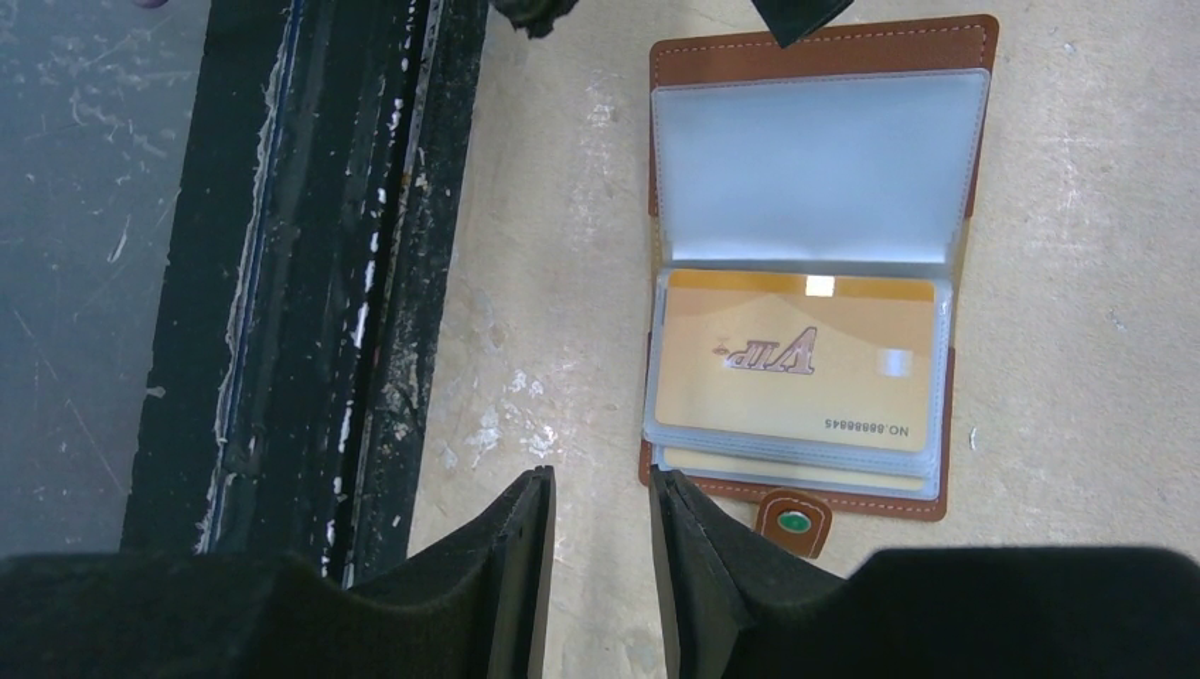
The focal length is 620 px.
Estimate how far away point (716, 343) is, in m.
0.209
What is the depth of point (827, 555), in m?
0.213
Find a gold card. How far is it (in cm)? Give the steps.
Location: (793, 352)
Edges: (662, 349), (930, 367)
Size in the image = sqrt((930 - 662)^2 + (367 - 349)^2) = 269 px
True size: about 8.6 cm
Distance from the camera = focal length * true size / size in the image = 620 * 8.6 / 269 = 19.8 cm
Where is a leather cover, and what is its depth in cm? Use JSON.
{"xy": [947, 43], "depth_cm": 17.4}
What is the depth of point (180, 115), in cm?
29.2
